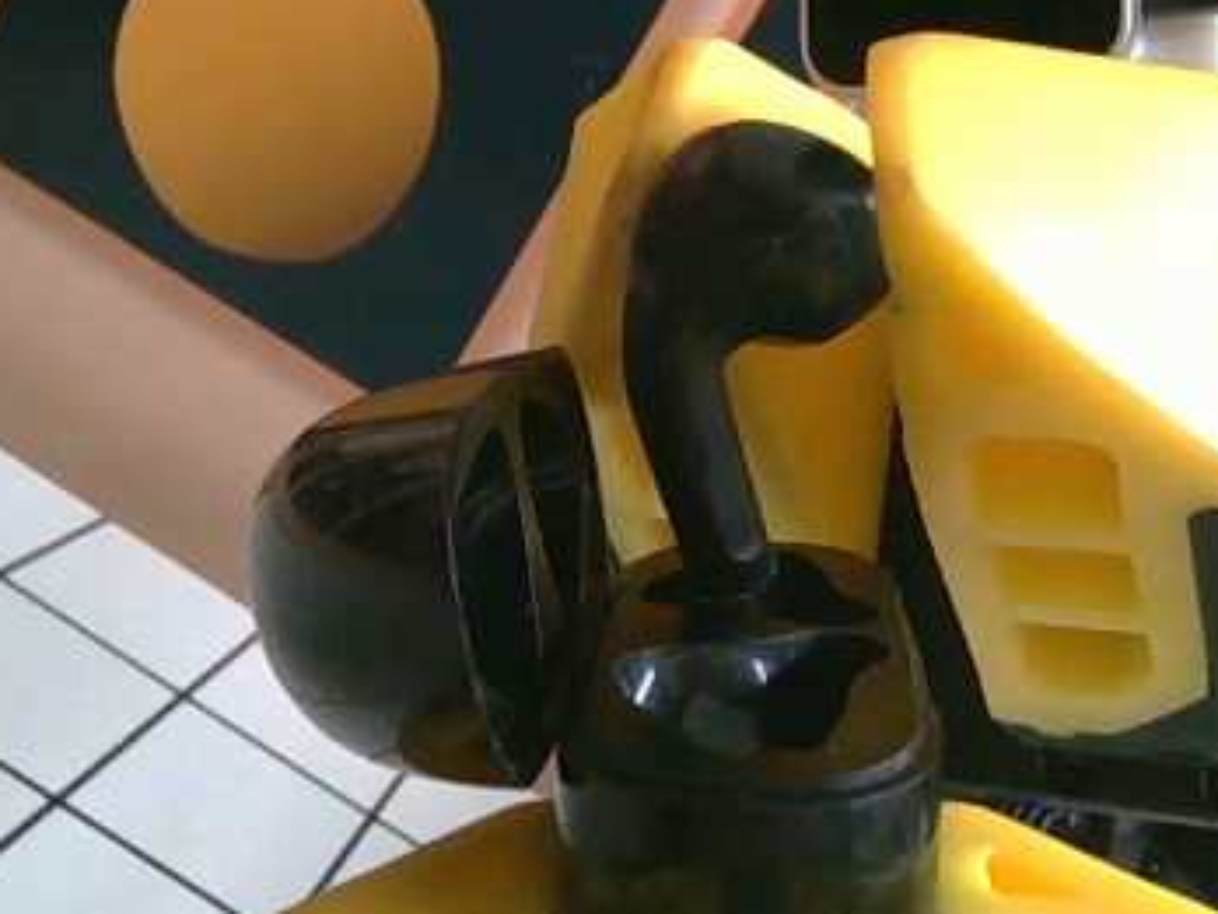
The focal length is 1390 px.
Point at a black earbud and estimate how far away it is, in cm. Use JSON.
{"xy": [754, 239], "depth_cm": 8.5}
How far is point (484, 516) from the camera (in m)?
0.076
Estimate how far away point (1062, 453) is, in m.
0.101
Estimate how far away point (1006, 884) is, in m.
0.080
